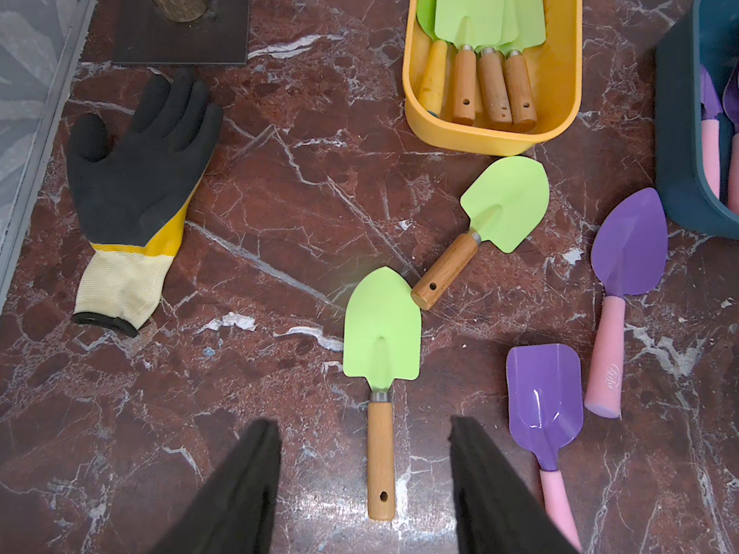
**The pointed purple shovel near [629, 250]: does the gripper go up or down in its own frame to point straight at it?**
You'd move down.

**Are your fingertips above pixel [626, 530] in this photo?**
Yes.

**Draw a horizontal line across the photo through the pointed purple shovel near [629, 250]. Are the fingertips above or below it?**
The fingertips appear below the pointed purple shovel near [629, 250] in the photo.

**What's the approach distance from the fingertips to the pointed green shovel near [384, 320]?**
About 21 cm, forward only.

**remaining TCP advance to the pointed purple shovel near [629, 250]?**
Roughly 25 cm.

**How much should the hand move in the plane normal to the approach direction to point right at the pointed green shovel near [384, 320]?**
Move the gripper 2 cm to the right and 14 cm down.

